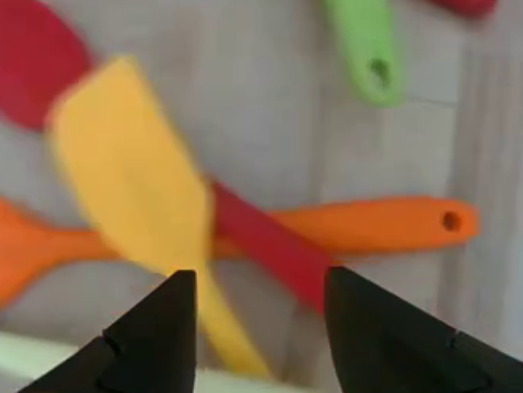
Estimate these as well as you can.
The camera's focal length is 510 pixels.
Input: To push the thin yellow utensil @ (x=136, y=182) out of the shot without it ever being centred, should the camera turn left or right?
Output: right
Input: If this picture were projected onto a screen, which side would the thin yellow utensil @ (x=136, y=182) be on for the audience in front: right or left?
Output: left
